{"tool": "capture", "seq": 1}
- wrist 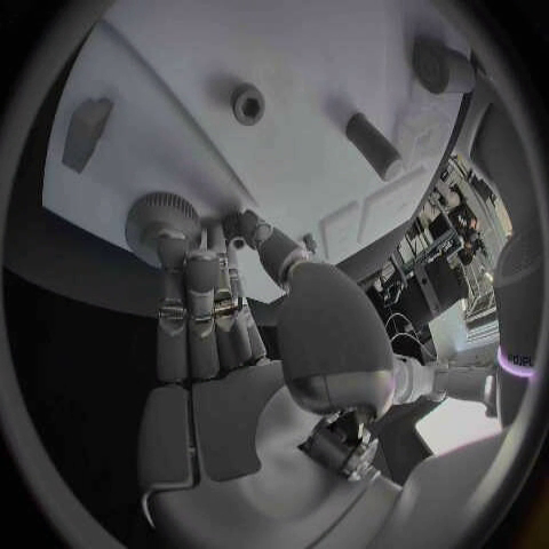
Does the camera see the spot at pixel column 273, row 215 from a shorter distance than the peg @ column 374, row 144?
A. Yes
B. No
B

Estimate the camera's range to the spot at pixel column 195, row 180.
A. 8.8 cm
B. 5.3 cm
A

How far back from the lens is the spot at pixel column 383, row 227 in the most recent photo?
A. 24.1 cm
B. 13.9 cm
A

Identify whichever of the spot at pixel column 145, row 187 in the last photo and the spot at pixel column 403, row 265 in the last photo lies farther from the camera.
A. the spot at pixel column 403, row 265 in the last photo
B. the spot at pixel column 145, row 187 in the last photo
A

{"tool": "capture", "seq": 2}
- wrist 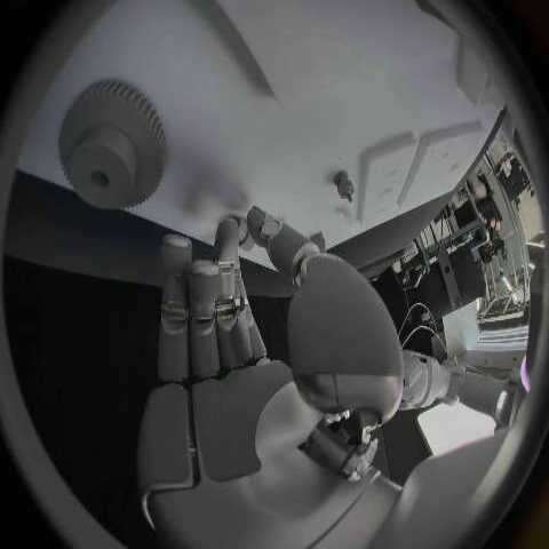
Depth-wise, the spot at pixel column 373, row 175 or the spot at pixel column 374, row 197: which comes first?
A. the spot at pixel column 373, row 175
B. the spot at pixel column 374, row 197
A

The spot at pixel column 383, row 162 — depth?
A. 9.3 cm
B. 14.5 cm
A

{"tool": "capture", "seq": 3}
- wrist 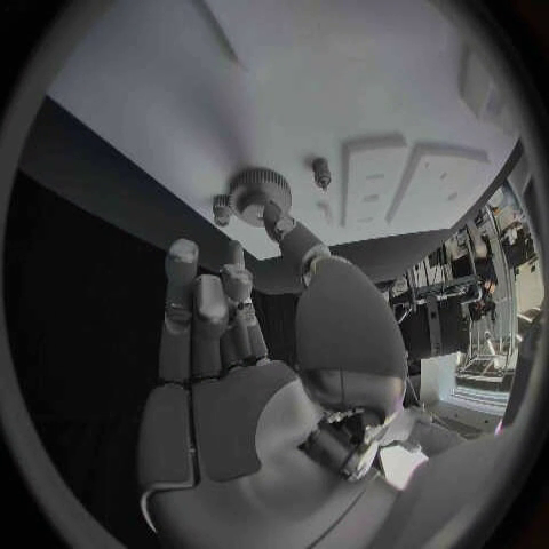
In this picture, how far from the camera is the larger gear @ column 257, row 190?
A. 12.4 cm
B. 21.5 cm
A

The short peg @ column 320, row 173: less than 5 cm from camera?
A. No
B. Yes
A

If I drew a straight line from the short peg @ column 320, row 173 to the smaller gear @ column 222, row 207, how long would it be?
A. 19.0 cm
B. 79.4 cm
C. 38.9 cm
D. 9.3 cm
D

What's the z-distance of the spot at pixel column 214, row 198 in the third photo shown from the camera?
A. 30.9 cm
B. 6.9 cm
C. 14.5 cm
C

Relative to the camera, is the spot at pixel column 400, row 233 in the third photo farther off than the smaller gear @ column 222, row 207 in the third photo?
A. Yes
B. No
A

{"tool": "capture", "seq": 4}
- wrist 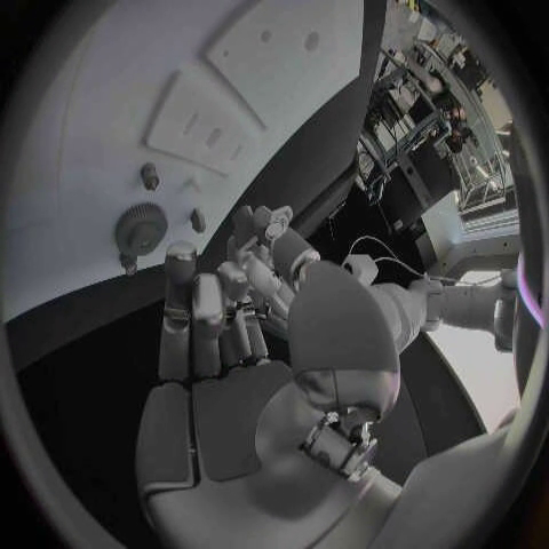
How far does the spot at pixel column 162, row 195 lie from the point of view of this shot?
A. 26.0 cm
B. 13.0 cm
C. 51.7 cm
B

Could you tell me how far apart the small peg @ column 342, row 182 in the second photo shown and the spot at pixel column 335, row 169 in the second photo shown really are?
1.0 cm.

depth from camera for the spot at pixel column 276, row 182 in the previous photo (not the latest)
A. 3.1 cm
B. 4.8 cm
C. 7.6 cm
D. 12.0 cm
D

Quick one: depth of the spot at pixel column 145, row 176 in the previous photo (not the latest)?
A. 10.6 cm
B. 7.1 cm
A

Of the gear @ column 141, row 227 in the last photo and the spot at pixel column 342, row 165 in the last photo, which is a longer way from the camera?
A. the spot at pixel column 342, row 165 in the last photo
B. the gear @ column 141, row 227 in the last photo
A

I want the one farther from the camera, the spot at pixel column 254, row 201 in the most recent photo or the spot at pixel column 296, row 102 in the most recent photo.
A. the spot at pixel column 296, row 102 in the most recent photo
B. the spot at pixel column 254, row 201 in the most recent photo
B

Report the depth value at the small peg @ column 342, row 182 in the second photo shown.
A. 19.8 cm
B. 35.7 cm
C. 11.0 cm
C

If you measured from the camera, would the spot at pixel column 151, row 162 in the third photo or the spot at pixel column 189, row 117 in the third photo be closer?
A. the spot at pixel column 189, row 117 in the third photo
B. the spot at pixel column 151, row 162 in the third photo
A

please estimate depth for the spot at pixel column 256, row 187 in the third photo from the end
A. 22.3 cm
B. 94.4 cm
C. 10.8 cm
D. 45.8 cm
C

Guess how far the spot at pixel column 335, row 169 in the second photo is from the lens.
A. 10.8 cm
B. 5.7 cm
A

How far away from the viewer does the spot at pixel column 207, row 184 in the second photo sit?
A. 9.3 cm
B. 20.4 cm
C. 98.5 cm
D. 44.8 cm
A

